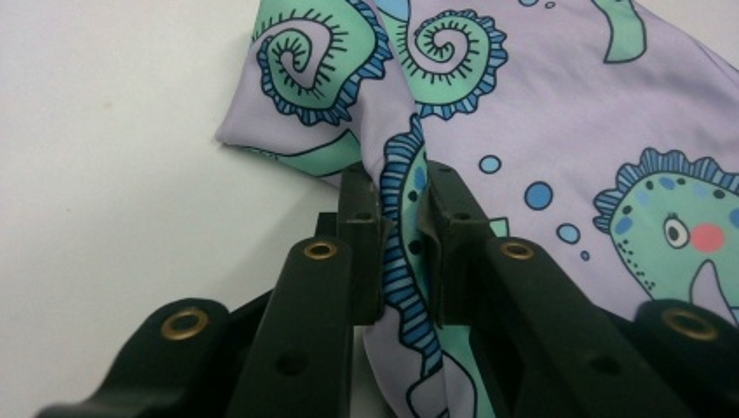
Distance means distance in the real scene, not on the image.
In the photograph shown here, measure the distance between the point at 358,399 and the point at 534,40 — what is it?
11.4 centimetres

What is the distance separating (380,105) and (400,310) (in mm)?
45

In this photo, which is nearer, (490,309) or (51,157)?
(490,309)

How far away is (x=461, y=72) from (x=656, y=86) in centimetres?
5.7

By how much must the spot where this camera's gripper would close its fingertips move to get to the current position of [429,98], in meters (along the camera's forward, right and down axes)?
(0.009, 0.014, -0.030)

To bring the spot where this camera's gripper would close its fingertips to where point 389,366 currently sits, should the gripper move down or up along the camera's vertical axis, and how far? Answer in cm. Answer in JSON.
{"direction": "down", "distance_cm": 3.7}

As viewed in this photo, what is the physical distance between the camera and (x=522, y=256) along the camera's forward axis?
67mm

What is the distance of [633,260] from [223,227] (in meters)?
0.113

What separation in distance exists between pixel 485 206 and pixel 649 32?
2.82 inches

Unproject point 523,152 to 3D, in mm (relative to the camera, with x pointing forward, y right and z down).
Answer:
(112, 46, -17)

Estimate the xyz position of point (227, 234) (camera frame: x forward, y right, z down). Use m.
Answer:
(0.105, -0.040, 0.007)

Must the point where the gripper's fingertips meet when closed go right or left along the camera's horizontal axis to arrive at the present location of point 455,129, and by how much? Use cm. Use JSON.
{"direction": "right", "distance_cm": 2.1}

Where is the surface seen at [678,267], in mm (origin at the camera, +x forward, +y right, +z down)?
(103, 85, 16)

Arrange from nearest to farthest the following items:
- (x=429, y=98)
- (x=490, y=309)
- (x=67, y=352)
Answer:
(x=490, y=309) < (x=67, y=352) < (x=429, y=98)

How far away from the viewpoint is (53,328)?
9.1 cm

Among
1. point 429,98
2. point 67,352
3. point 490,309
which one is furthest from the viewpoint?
point 429,98

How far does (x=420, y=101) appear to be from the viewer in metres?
0.116

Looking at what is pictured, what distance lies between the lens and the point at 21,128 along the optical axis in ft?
0.351

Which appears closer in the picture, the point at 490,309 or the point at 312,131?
the point at 490,309

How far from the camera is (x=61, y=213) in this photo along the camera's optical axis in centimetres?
10.0

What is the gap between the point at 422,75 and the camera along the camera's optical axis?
0.119 m

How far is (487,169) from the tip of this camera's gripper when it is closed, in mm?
30

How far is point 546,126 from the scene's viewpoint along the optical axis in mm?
113

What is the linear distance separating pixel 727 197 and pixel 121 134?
176mm

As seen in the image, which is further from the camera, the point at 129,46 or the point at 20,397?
the point at 129,46

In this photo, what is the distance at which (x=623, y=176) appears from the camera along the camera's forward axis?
107mm

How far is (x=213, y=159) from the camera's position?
112 millimetres
